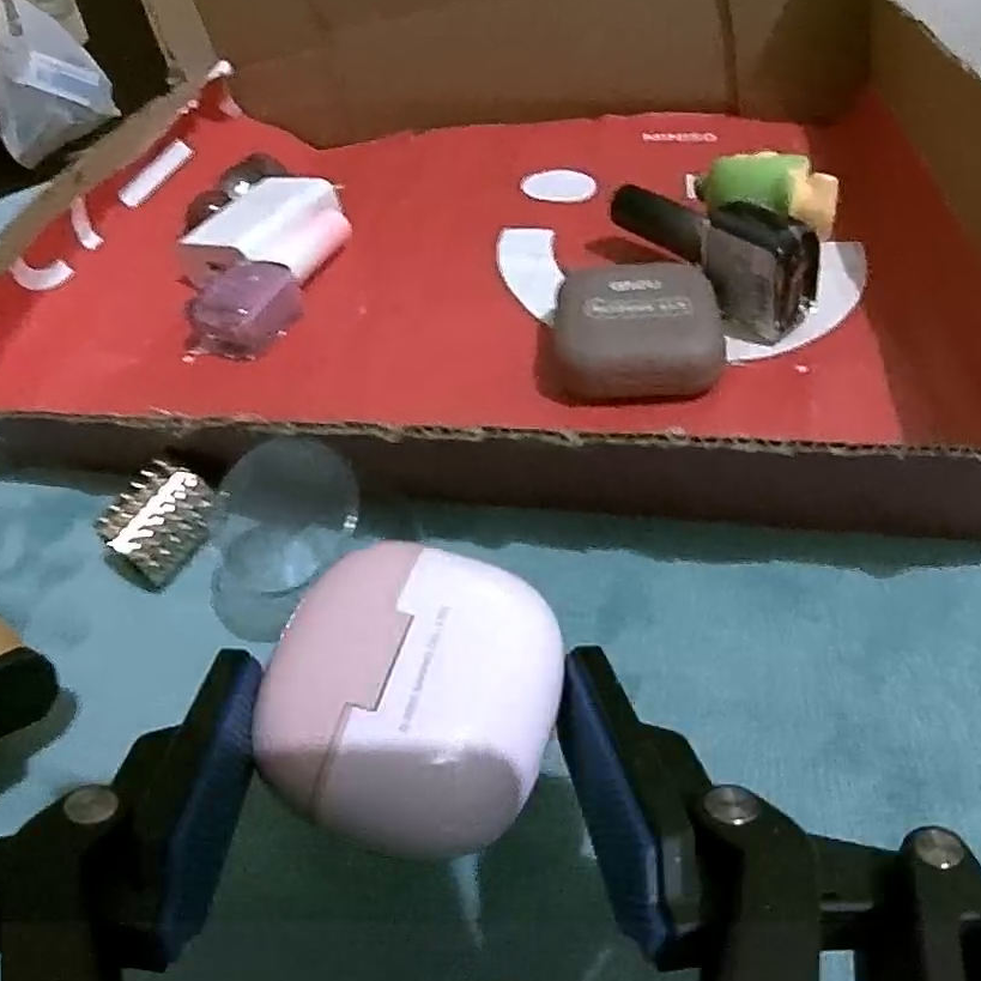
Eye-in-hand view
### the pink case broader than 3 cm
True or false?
True

